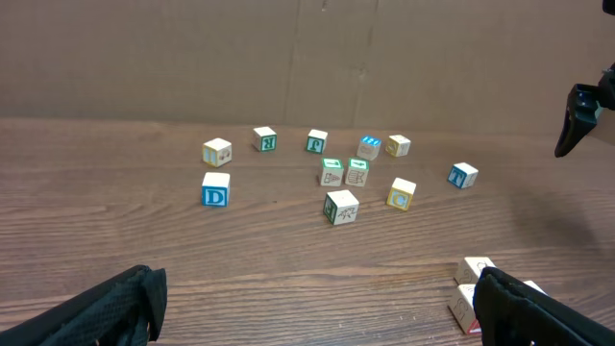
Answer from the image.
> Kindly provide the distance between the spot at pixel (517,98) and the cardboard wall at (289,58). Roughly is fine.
That's roughly 56cm.
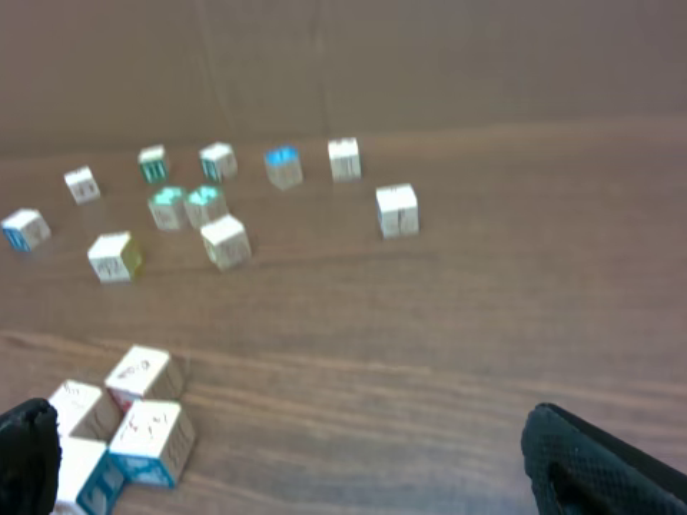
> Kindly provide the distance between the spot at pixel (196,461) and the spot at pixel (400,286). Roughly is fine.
That's roughly 18cm.
